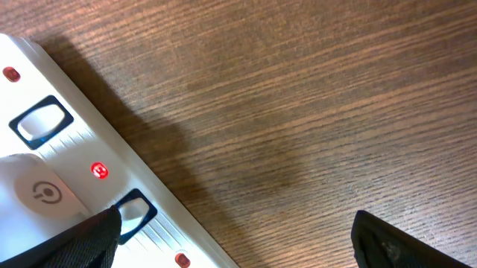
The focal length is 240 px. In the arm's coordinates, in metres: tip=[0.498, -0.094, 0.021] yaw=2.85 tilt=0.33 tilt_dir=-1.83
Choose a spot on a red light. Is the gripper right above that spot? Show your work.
Red light: at (98, 168)
Going straight down, the gripper lands at: (236, 195)
Offset right in the picture ≈ -0.059 m
Offset up in the picture ≈ 0.019 m
Picture right, in the arm's axes = (cos(yaw), sin(yaw)) = (cos(2.85), sin(2.85)) = (-0.958, 0.287)
Picture up, in the arm's axes = (-sin(yaw), cos(yaw)) = (-0.287, -0.958)
Move = offset right * picture right + offset up * picture up = -0.059 * (-0.958, 0.287) + 0.019 * (-0.287, -0.958) = (0.051, -0.035) m
Goal = tip + move = (0.498, -0.094) + (0.051, -0.035) = (0.549, -0.129) m
Length of the move = sqrt(0.051^2 + (-0.035)^2) = 0.062 m
Lined up (within 0.02 m)? 0.062 >= 0.02, so no
